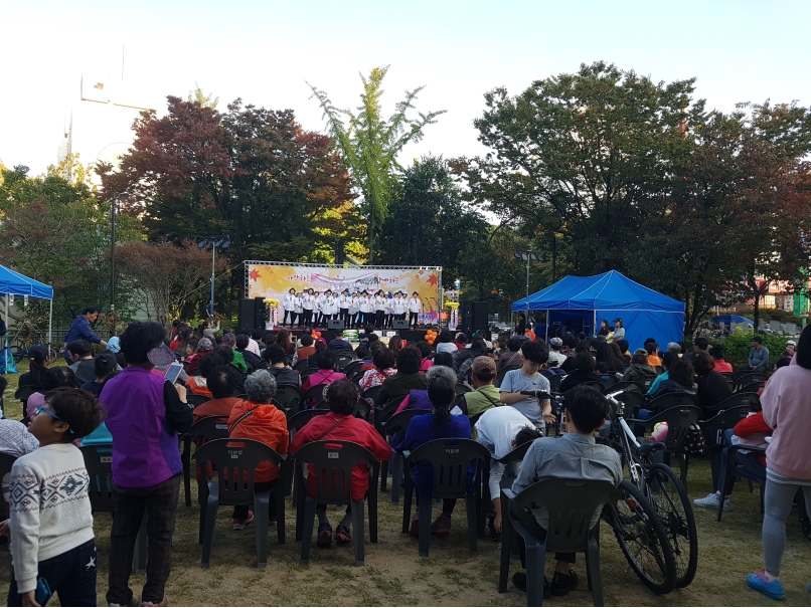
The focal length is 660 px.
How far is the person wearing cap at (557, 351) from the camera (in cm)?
900.0
